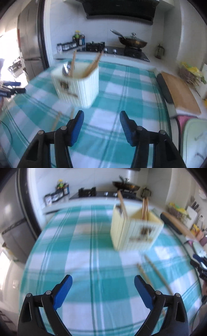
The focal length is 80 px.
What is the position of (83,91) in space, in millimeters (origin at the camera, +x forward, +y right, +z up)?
(245, -61, -24)

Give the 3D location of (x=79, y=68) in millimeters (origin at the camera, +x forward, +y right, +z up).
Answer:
(342, -102, 68)

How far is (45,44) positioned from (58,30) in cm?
25.4

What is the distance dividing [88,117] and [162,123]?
0.28 m

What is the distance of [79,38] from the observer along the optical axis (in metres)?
1.04

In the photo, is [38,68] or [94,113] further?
[38,68]

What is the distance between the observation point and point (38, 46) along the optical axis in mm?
687

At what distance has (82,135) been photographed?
204 millimetres

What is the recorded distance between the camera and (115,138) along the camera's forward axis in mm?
203

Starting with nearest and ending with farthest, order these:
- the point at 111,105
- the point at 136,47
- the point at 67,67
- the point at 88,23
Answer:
1. the point at 111,105
2. the point at 67,67
3. the point at 136,47
4. the point at 88,23

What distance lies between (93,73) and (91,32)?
1.11 meters

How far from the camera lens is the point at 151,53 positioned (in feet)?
3.18

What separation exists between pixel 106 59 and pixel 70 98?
46.7cm

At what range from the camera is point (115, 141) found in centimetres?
19.6

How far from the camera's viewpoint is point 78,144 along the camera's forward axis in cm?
18.1

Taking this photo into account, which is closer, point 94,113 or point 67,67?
point 94,113

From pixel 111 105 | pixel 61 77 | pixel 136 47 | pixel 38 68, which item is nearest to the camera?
pixel 61 77

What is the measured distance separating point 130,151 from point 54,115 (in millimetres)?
284

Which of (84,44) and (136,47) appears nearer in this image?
(136,47)

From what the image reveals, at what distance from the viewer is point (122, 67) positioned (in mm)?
599

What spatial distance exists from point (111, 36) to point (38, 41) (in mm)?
962

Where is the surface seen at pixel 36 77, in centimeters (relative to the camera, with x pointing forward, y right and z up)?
(47.0, -50.9, 5.8)

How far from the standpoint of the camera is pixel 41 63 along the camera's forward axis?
0.82 meters
